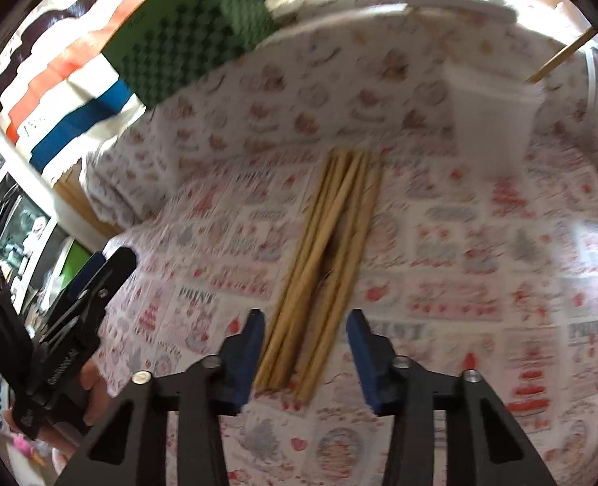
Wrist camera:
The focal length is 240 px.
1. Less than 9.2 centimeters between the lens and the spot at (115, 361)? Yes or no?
no
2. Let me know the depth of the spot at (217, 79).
22.9 centimeters
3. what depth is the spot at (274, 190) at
26.6 centimeters
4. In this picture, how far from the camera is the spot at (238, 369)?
7.4 centimeters
